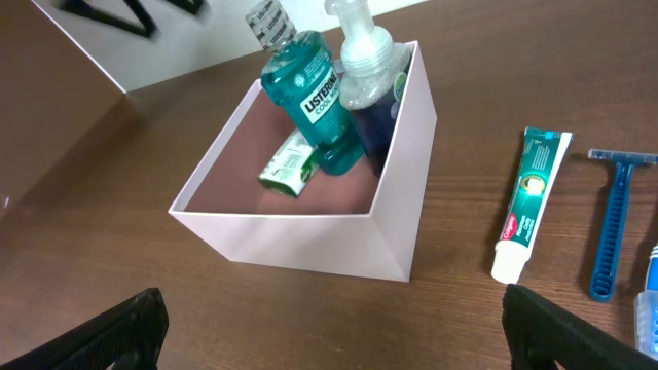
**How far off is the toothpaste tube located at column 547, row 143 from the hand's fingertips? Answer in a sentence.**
The toothpaste tube located at column 547, row 143 lies roughly 26.3 cm from the fingertips.

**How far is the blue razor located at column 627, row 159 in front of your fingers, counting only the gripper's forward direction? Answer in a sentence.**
Ignoring sideways offset, the blue razor located at column 627, row 159 is ahead of the fingertips along the approach axis by 14.8 cm.

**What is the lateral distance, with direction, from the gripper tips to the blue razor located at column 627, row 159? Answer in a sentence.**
Centering the tool tip on the blue razor located at column 627, row 159 calls for a sideways translation of 21.1 cm right.

